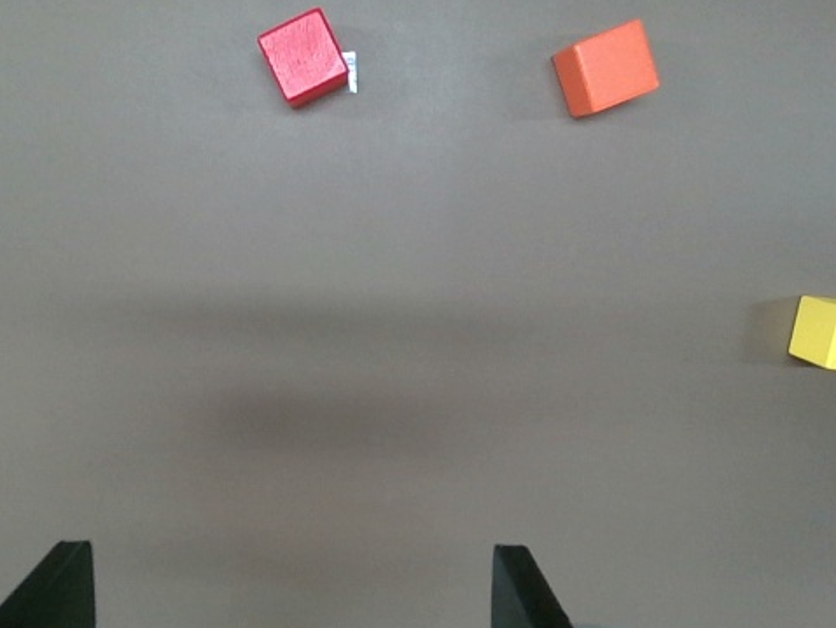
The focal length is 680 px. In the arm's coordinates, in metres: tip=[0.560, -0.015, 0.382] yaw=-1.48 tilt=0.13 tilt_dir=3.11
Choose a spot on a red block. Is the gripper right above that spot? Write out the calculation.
Red block: at (306, 63)
Spot straight below the gripper: (332, 278)
Error right in the picture ≈ -0.013 m
Error up in the picture ≈ 0.159 m
Picture right, in the arm's axes = (cos(yaw), sin(yaw)) = (cos(-1.48), sin(-1.48)) = (0.091, -0.996)
Picture up, in the arm's axes = (-sin(yaw), cos(yaw)) = (0.996, 0.091)
Move = error right * picture right + error up * picture up = -0.013 * (0.091, -0.996) + 0.159 * (0.996, 0.091) = (0.157, 0.027) m
New position = tip + move = (0.560, -0.015) + (0.157, 0.027) = (0.717, 0.012) m
Distance to move = sqrt(0.157^2 + 0.027^2) = 0.159 m
Lined up (within 0.02 m)? 0.159 >= 0.02, so no
